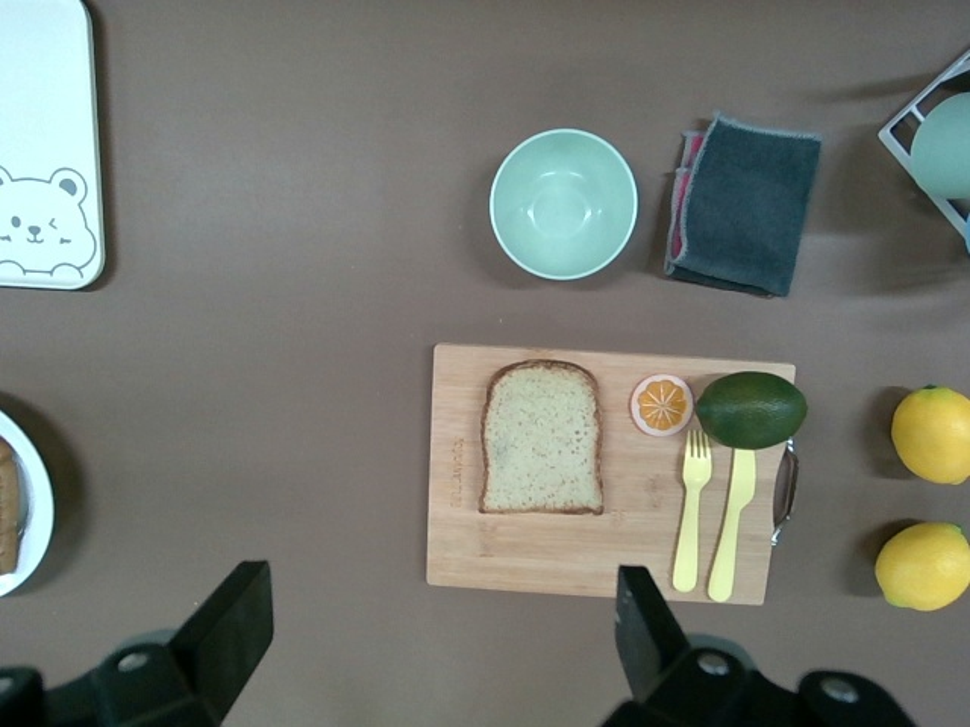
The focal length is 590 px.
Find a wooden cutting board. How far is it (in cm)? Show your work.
Pixel: (526, 552)
Edge pixels: (600, 596), (614, 354)
Size in the image = sqrt((614 - 600)^2 + (596 - 354)^2) = 242 px
Physical size ≈ 23.8 cm
Distance = focal length * physical size / size in the image = 590 * 23.8 / 242 = 58.0 cm
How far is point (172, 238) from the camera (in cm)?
54.7
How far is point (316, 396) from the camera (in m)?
0.56
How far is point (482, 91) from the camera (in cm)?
51.6
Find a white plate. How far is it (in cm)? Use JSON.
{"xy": [35, 518], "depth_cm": 56.8}
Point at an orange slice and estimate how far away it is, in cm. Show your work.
Pixel: (661, 402)
Edge pixels: (662, 374), (662, 435)
Size in the image = 435 - 374 = 61 px
Physical size ≈ 5.6 cm
Distance = focal length * physical size / size in the image = 590 * 5.6 / 61 = 54.2 cm
